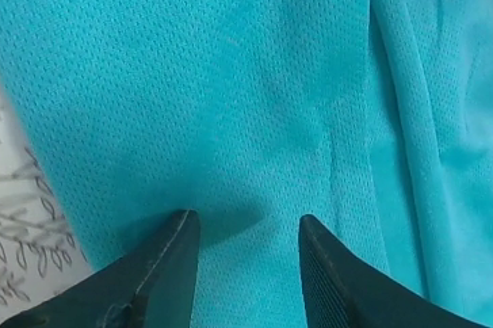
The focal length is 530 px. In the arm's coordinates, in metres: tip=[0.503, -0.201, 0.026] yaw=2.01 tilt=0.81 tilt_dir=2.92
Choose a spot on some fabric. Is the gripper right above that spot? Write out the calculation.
Fabric: pixel (169, 12)
Going straight down, the gripper lands at: (230, 215)
Error right in the picture: about -0.017 m
Error up in the picture: about 0.058 m
Picture right, in the arm's axes = (cos(yaw), sin(yaw)) = (cos(2.01), sin(2.01)) = (-0.425, 0.905)
Picture up, in the arm's axes = (-sin(yaw), cos(yaw)) = (-0.905, -0.425)
Move = error right * picture right + error up * picture up = -0.017 * (-0.425, 0.905) + 0.058 * (-0.905, -0.425) = (-0.045, -0.040) m
Goal = tip + move = (0.503, -0.201) + (-0.045, -0.040) = (0.458, -0.241) m
Distance to move = sqrt((-0.045)^2 + (-0.040)^2) = 0.060 m
Lined up (within 0.02 m)? 0.060 >= 0.02, so no
